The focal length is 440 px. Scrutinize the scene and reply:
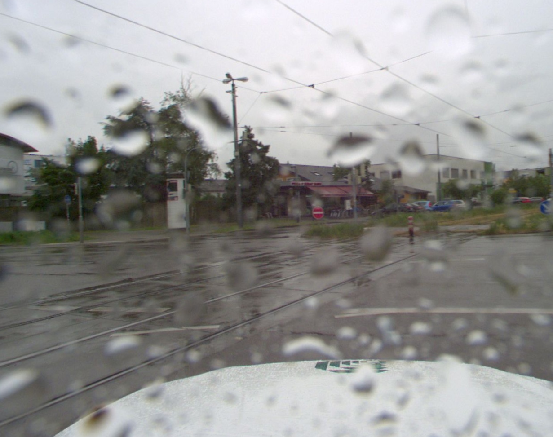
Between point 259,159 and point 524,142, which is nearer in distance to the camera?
point 524,142

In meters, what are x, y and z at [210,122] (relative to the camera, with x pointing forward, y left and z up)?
(38.62, 5.37, 8.20)

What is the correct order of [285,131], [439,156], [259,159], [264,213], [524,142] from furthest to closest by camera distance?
[439,156], [264,213], [259,159], [285,131], [524,142]

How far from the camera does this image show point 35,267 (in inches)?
537

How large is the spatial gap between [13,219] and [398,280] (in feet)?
135

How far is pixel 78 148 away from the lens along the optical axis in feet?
127

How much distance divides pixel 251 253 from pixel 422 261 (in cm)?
603

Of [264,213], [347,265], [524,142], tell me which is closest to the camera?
[347,265]

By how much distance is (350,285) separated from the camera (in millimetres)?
7803

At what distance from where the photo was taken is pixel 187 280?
32.2 ft

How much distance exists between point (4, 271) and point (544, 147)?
1870cm

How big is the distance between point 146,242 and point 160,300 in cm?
3629

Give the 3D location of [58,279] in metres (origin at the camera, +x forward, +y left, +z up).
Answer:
(11.20, 4.93, -1.36)

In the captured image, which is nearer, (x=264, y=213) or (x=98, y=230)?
(x=98, y=230)

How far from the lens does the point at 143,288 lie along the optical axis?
937 cm

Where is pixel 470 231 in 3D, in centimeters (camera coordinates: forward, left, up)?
(1782, -845, -56)

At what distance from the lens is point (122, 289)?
936 centimetres

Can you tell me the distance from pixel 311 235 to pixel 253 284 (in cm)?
1159

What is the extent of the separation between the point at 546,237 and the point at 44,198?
35523mm

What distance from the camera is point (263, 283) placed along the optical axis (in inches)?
347

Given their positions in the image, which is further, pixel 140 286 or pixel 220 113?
pixel 220 113

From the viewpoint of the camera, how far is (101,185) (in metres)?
38.8

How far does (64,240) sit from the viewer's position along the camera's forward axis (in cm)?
2626
